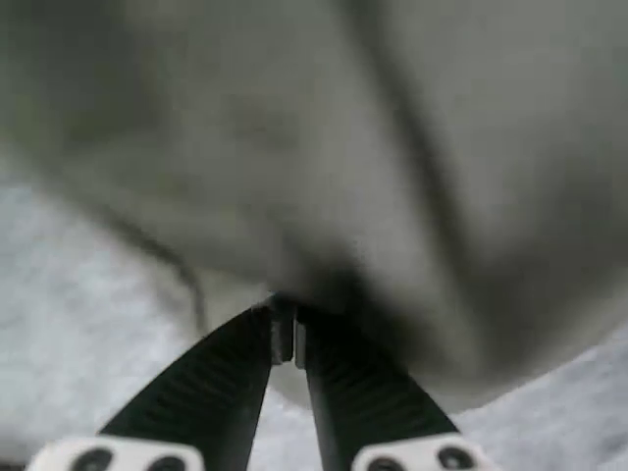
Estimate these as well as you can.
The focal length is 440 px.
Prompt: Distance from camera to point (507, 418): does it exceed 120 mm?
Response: Yep

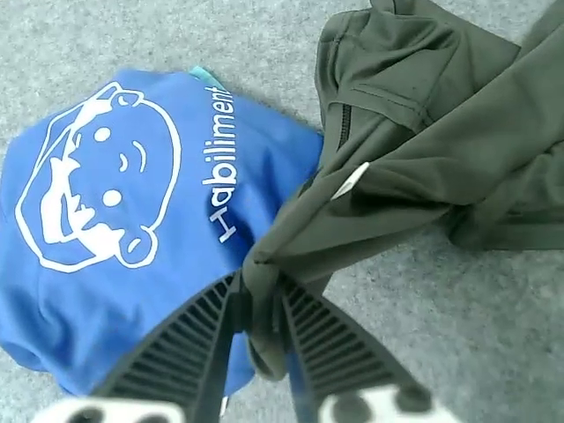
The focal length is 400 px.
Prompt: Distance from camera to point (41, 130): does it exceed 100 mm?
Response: Yep

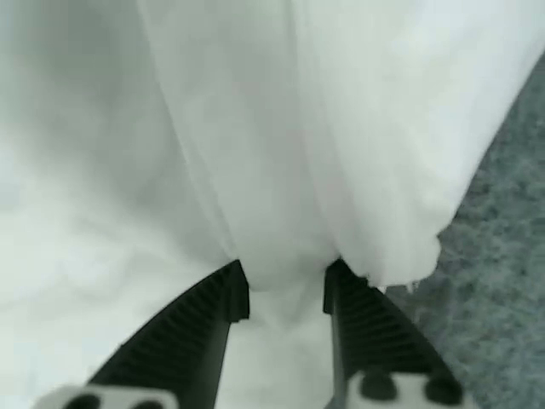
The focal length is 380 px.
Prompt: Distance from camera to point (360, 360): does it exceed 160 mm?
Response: Nope

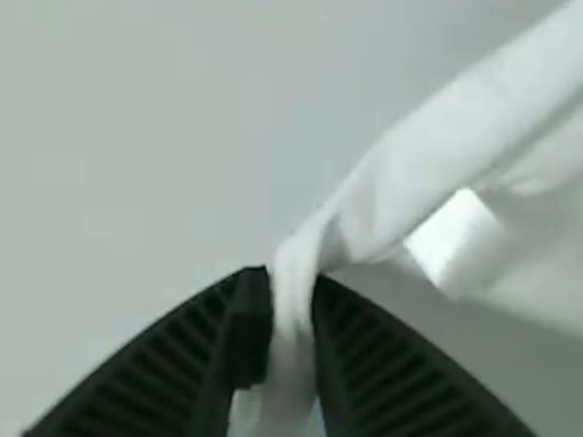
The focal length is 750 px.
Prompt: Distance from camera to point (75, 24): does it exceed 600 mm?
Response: Nope

